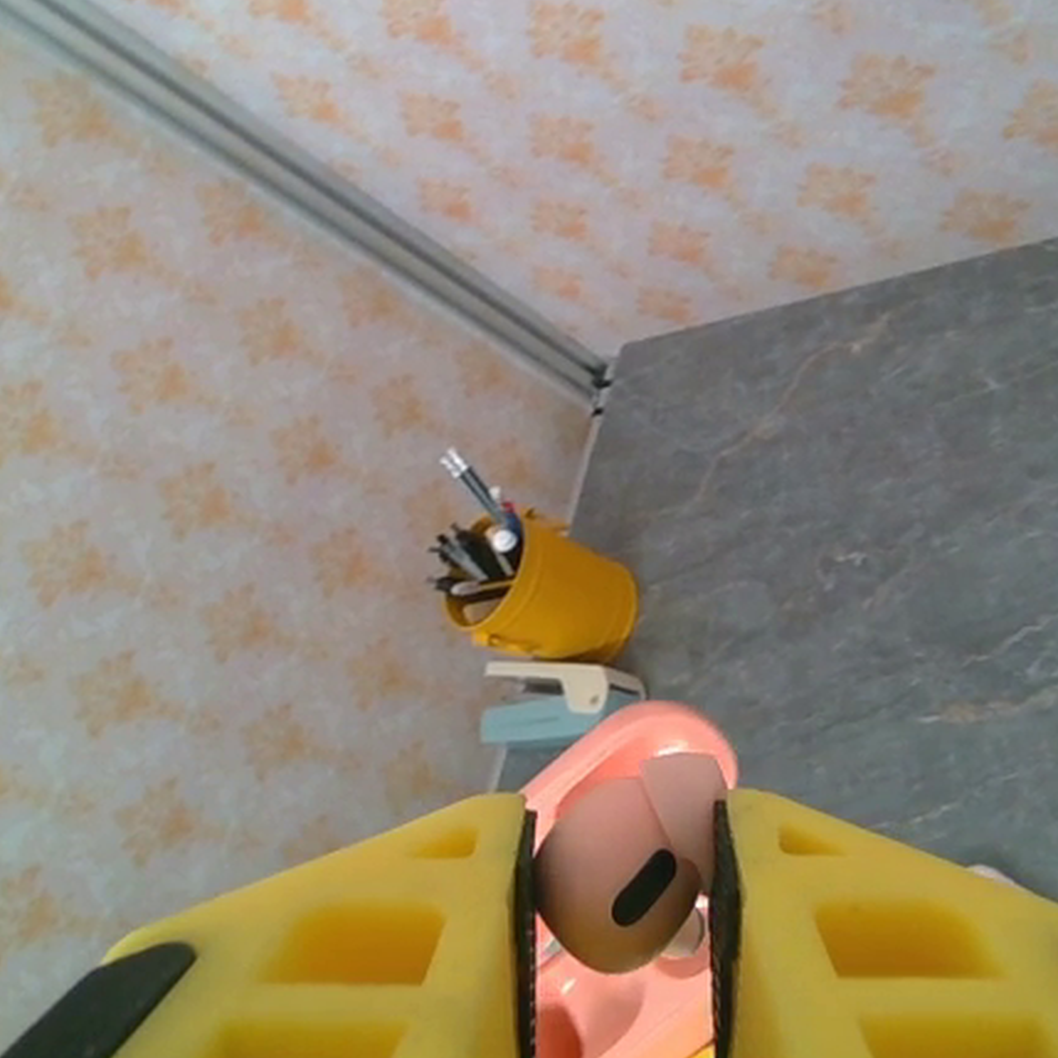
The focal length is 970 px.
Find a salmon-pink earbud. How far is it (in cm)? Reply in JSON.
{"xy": [622, 864], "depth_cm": 8.8}
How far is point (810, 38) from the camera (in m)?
0.525
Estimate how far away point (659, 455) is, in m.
0.800
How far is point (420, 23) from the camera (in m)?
0.591
